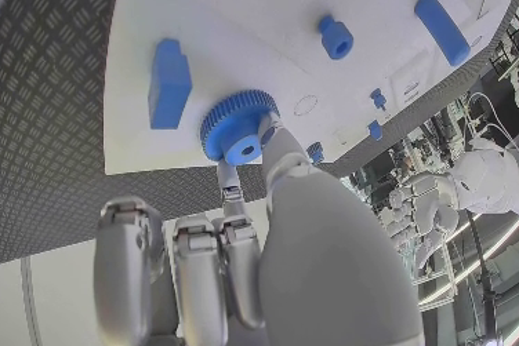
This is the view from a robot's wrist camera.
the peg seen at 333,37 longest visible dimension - 1.9 cm
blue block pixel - 169,82
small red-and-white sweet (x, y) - Can't see any small red-and-white sweet
